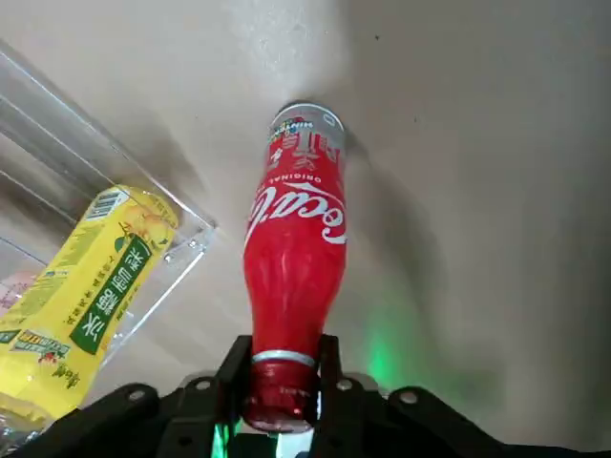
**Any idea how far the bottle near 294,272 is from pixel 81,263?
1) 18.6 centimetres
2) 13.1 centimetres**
1

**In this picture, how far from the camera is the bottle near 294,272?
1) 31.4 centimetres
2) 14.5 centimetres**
2

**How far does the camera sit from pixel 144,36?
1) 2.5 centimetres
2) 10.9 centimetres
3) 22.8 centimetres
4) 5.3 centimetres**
3

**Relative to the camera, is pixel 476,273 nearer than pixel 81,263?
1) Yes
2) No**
2

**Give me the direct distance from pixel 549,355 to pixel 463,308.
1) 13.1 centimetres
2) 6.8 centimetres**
1

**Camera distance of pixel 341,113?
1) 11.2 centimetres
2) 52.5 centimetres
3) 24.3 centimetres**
3

